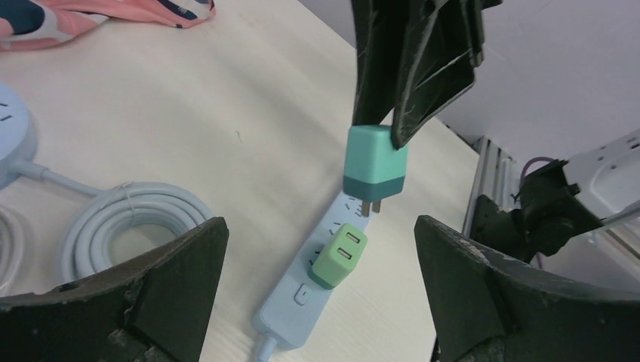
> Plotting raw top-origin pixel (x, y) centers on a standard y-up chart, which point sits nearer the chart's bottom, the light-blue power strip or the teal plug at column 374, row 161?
The teal plug
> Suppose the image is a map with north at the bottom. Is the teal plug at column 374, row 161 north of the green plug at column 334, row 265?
No
